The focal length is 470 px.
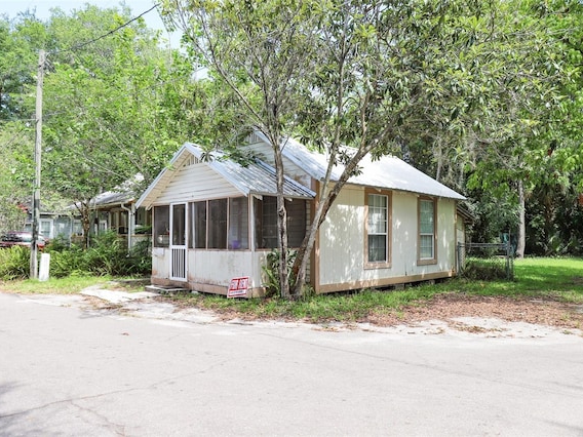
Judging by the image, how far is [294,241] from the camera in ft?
39.2

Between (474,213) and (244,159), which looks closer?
(244,159)

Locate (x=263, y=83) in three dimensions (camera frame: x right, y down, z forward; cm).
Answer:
(-59, -282, 978)

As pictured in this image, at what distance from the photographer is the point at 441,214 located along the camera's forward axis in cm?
1580

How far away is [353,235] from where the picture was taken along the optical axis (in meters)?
12.4

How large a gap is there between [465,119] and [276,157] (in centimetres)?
400

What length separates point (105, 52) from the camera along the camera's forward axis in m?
34.8

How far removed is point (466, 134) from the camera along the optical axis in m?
9.32

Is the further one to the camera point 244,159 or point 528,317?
point 244,159

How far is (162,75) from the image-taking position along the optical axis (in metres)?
16.0

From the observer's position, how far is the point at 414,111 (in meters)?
9.63

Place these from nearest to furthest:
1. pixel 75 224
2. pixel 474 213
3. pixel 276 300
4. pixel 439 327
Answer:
pixel 439 327 < pixel 276 300 < pixel 474 213 < pixel 75 224

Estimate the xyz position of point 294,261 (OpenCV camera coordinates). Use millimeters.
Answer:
(64, 1013, 11095)

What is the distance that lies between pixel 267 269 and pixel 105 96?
9.42m

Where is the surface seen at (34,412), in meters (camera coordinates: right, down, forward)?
(-2.28, 1.73, 4.20)

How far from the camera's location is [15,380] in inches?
204

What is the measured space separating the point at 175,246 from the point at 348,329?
677 centimetres

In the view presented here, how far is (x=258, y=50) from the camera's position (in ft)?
30.6

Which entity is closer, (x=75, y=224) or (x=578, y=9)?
(x=578, y=9)

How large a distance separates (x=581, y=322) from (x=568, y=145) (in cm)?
554

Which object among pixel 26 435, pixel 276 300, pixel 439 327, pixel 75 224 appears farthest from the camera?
pixel 75 224

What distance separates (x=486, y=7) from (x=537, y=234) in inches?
899

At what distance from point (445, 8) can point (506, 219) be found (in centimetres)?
1943
